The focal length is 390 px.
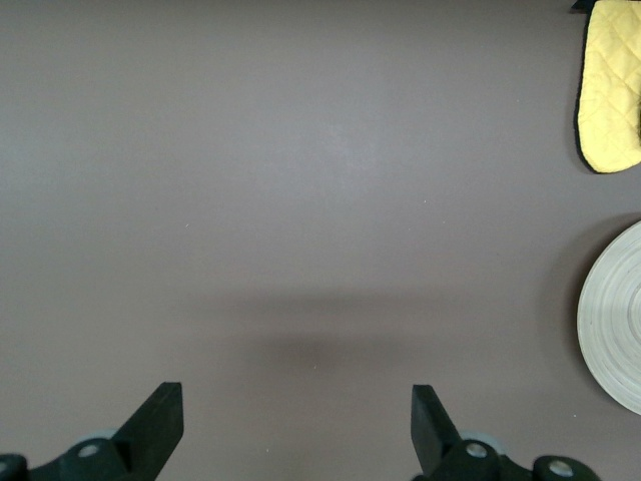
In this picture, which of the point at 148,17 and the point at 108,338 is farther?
the point at 108,338

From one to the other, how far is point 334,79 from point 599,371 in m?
0.54

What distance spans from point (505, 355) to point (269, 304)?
1.140ft

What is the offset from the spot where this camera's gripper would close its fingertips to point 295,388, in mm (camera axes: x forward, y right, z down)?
(407, -30, 149)

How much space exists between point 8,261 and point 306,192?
1.490 ft

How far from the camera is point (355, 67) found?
53.2cm

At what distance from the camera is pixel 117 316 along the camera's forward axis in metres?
0.57

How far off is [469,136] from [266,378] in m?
0.45

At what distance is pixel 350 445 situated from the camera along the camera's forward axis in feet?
1.89

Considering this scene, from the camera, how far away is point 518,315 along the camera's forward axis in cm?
55.1

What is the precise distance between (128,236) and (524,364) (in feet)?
1.98

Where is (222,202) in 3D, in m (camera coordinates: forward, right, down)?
(0.553, -0.143, -0.060)

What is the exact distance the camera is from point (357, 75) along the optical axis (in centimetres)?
53.3

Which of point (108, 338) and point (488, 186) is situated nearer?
point (488, 186)

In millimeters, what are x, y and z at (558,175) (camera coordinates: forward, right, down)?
(535, 326, -96)

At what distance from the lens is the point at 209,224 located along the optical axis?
556 millimetres

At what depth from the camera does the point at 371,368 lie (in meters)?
0.56

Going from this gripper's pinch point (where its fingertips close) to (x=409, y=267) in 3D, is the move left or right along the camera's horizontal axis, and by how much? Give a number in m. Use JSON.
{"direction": "right", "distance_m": 0.131}

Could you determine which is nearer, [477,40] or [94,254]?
[477,40]

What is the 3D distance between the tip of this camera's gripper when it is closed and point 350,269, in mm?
393

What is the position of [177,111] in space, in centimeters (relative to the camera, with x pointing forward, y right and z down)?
(54.4, -20.5, -18.7)

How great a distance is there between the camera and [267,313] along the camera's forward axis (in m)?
0.56

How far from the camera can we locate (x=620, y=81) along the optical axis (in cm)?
50.9

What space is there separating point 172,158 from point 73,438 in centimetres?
45.3

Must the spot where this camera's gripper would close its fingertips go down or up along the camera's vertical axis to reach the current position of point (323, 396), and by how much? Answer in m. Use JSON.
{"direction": "down", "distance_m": 0.161}
